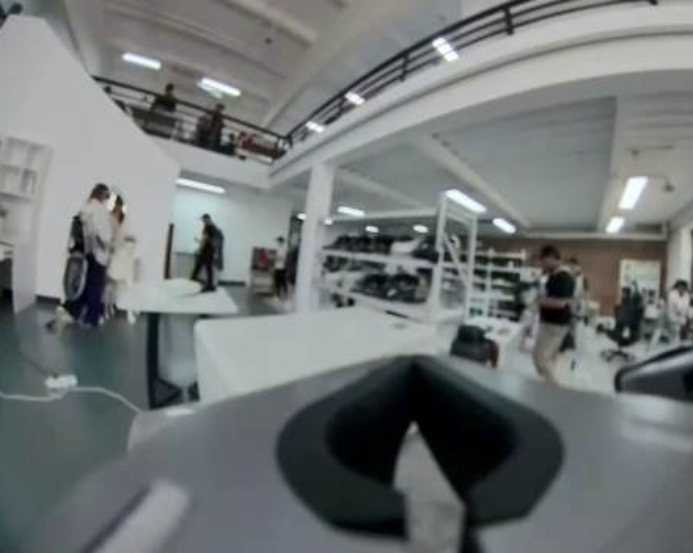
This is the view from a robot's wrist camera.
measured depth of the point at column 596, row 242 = 3.7m
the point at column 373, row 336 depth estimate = 0.5m
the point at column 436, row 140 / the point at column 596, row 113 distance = 1.7m
